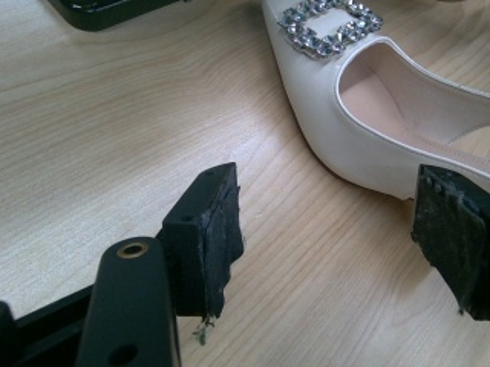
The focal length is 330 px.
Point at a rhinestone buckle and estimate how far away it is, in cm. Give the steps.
Pixel: (319, 48)
Edges: (285, 29), (378, 29)
Apparent size = 378 - 285 = 93 px
True size ≈ 5.3 cm
Depth = focal length × true size / apparent size = 330 × 5.3 / 93 = 18.8 cm
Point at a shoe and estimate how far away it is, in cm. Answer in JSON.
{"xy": [383, 113], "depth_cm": 21.6}
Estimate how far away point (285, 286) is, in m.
0.168
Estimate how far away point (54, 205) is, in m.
0.143
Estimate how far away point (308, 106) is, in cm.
18.3
